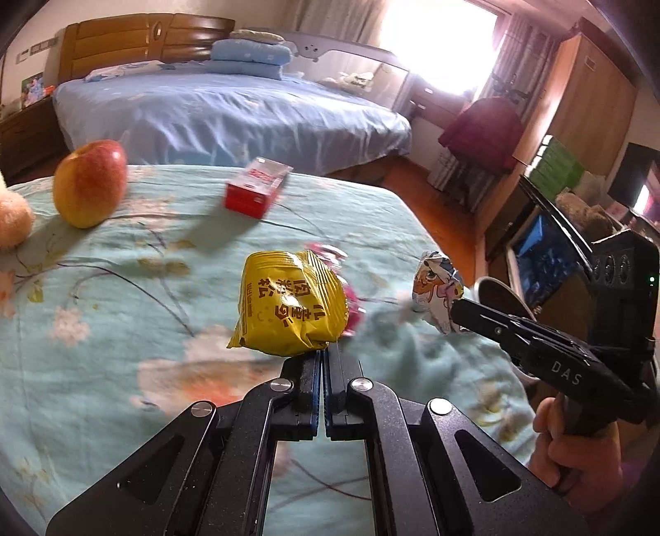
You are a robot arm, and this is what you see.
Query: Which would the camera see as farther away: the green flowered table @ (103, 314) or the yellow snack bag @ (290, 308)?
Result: green flowered table
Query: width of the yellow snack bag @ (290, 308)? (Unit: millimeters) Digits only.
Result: 50
